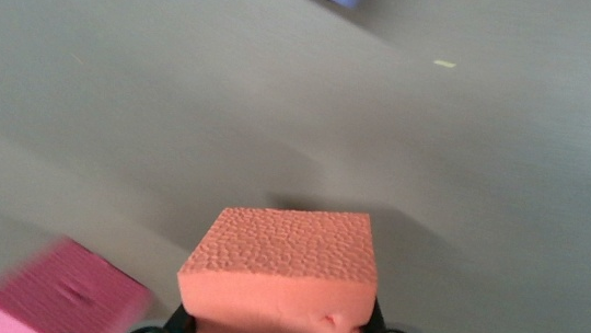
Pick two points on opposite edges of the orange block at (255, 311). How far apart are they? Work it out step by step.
Actual size ≈ 5.6 cm
Opposite edges: (187, 311), (371, 311)
Size in the image = 371 - 187 = 184 px
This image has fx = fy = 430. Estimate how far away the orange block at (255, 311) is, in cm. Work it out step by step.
Distance = focal length * actual size / size in the image = 430 * 5.6 / 184 = 13.1 cm
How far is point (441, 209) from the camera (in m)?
0.21
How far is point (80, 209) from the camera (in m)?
0.24
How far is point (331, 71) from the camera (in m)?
0.20
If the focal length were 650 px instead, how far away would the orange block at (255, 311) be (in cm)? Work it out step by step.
Distance = focal length * actual size / size in the image = 650 * 5.6 / 184 = 19.8 cm
